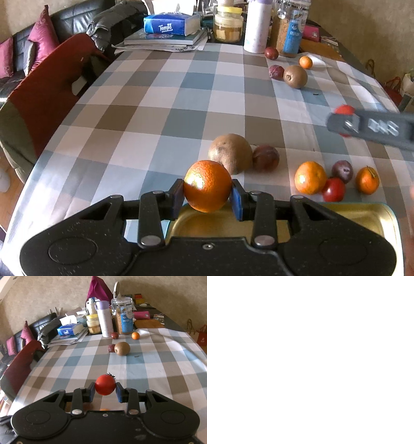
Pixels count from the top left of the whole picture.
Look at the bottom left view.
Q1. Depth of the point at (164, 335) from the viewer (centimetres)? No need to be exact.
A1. Approx. 41 cm

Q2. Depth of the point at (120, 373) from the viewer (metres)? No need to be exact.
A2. Approx. 0.30 m

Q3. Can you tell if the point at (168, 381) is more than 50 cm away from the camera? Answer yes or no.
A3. No

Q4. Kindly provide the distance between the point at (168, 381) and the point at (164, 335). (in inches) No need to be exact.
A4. Approx. 11 in

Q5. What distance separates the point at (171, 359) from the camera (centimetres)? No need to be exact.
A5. Approx. 30 cm

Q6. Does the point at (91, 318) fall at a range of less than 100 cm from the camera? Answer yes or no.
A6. Yes

